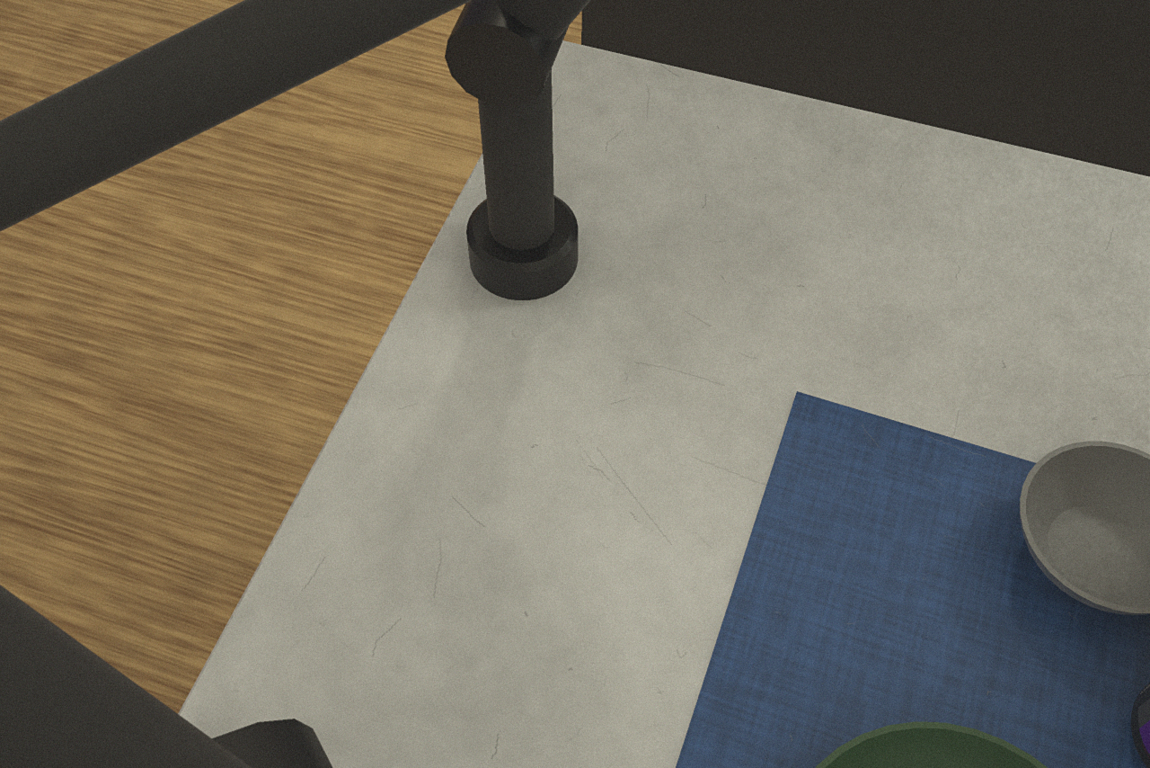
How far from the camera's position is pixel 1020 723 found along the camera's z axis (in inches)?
23.02

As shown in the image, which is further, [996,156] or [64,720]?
[996,156]

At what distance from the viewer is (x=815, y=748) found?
0.578 meters

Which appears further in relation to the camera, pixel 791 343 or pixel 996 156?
pixel 996 156

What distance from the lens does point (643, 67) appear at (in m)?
0.853

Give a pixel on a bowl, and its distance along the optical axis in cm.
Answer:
(1092,523), 64.2 cm

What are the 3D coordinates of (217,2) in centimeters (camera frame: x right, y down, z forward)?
(-58.8, -62.8, 194.6)

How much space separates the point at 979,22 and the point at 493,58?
18.18 inches

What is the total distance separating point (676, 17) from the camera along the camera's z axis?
0.963m

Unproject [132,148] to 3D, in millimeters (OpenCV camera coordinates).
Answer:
(-187, -100, 500)

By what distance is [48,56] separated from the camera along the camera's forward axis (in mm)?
1872

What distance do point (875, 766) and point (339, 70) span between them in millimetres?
1550

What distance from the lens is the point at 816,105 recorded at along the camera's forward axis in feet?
2.729

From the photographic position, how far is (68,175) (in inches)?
19.67

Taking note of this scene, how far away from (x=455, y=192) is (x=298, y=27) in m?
1.229

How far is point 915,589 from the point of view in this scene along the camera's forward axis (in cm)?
62.5

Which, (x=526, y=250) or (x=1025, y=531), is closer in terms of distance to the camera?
(x=1025, y=531)

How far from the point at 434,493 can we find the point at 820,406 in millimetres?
229
